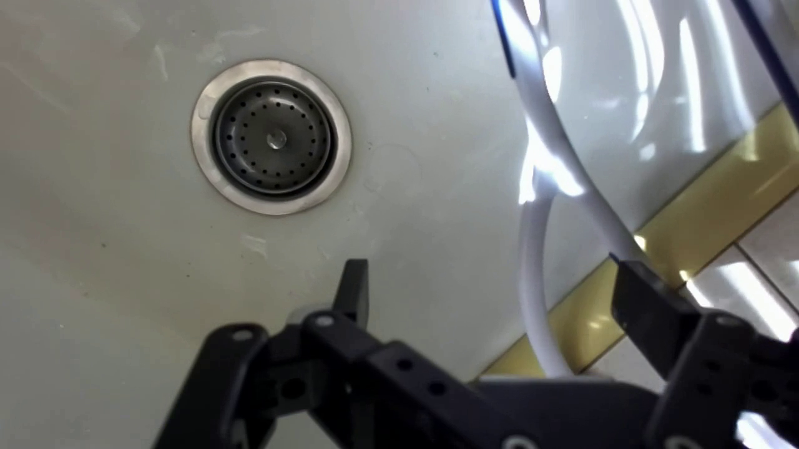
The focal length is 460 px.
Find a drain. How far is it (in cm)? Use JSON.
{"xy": [270, 125], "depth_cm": 32.6}
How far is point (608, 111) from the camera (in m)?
0.306
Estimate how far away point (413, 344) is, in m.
0.370
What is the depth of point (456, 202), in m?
0.341
